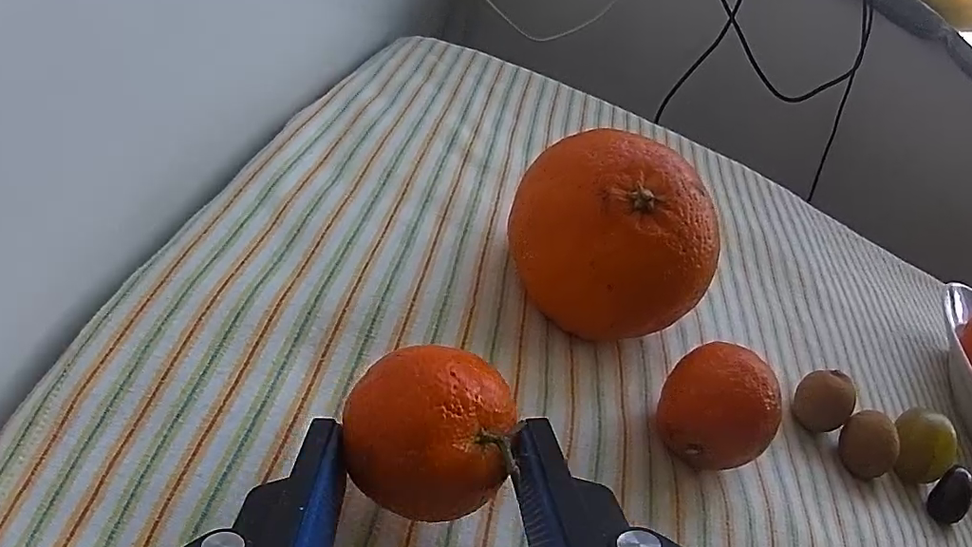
For a two-finger grasp, how wide is the tangerine at (x=429, y=432)? -> Just about 32 millimeters.
Which has the larger depth value, the tangerine at (x=429, y=432) or the striped cloth at (x=272, y=262)? -> My answer is the striped cloth.
How far from the striped cloth at (x=272, y=262) is the big orange at (x=614, y=234)? -> About 104 millimeters, straight-line.
Quick one: depth of the big orange at (x=614, y=234)? -> About 164 millimeters.
